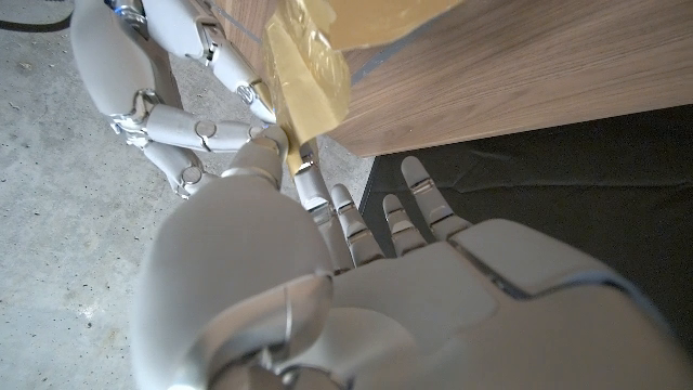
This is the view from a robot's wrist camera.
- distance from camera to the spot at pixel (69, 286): 59.7 cm.
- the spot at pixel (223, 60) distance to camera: 17.1 cm.
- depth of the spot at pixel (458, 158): 54.7 cm.
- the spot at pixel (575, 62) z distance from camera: 28.8 cm.
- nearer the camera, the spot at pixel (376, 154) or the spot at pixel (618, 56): The spot at pixel (618, 56).
